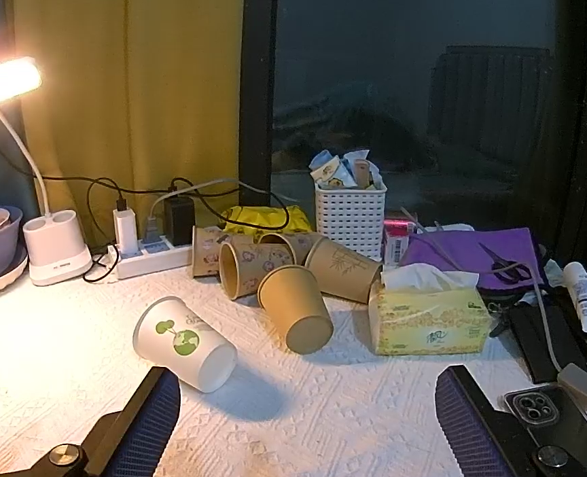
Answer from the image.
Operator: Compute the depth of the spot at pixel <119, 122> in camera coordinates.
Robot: roughly 58.0 cm
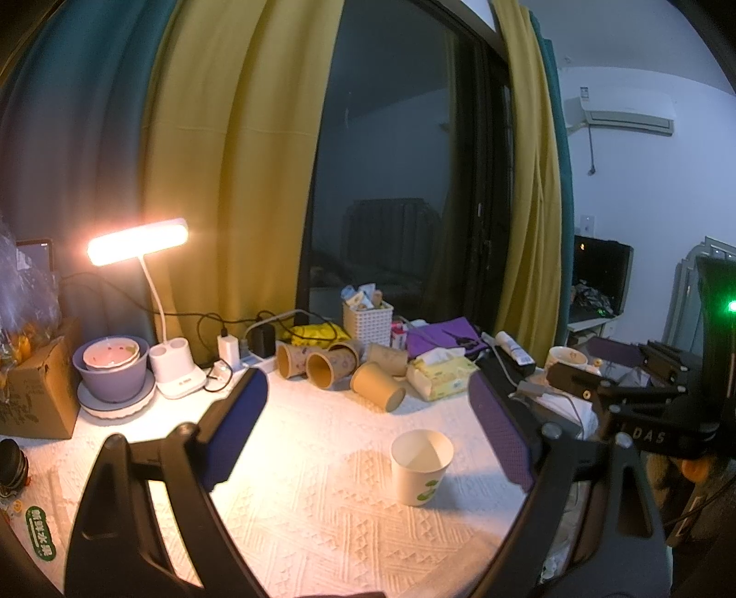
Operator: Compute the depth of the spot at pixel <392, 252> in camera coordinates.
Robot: roughly 100.5 cm
